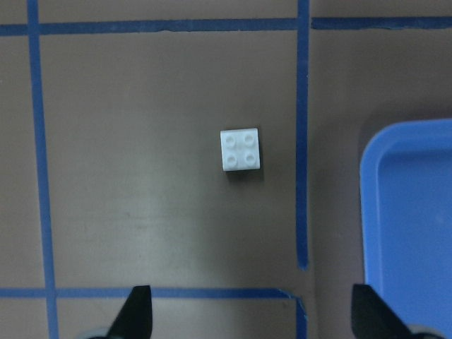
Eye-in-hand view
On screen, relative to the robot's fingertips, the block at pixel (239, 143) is higher.
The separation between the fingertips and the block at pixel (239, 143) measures 14.3 centimetres.
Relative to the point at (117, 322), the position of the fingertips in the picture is higher.
